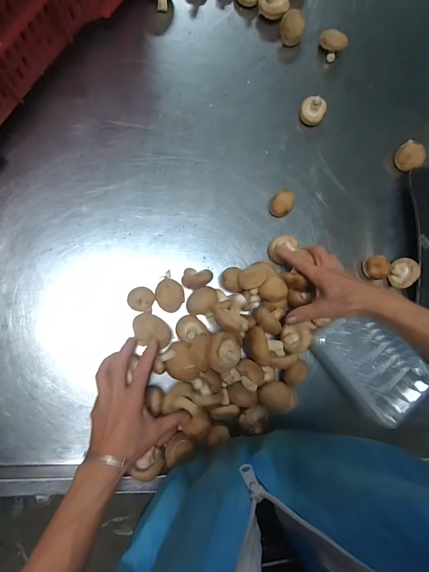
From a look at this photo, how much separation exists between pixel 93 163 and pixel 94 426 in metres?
0.39

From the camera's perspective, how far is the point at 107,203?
0.50m

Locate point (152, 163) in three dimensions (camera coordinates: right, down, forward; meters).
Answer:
(-0.100, -0.197, 0.509)

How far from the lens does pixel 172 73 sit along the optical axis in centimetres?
52.5

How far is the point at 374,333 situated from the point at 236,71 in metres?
0.49

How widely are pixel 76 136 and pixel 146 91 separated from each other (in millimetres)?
137

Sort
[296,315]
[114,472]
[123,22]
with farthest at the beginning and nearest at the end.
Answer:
[123,22], [296,315], [114,472]

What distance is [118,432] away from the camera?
0.39 meters

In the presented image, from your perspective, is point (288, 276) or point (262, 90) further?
point (262, 90)

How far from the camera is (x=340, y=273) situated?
440 millimetres

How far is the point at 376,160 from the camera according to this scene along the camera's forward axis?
1.855ft

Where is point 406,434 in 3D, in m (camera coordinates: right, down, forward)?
(0.350, 0.271, 0.575)

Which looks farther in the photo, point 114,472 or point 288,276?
point 288,276

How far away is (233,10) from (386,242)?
492 millimetres

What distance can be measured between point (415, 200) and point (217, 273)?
0.35 meters

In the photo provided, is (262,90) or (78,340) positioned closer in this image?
(78,340)

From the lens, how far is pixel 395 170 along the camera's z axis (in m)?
0.56

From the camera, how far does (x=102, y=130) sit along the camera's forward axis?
506 millimetres

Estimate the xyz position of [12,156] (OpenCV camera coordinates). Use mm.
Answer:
(-310, -199, 486)

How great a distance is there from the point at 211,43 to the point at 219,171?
0.23 metres

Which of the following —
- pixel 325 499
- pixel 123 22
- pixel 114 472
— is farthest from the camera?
pixel 123 22

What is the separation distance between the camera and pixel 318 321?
46.9cm

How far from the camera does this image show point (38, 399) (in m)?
0.46
